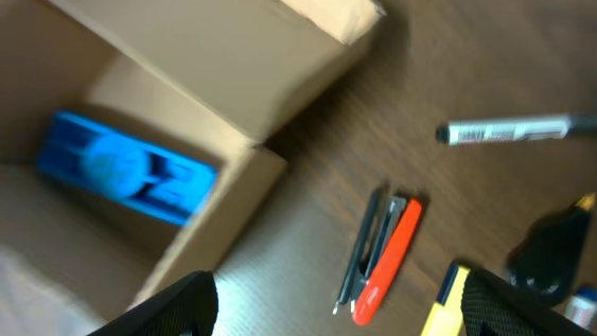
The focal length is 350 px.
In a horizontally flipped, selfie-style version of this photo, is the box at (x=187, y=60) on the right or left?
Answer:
right
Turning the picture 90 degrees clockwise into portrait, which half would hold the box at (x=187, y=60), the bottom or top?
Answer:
top
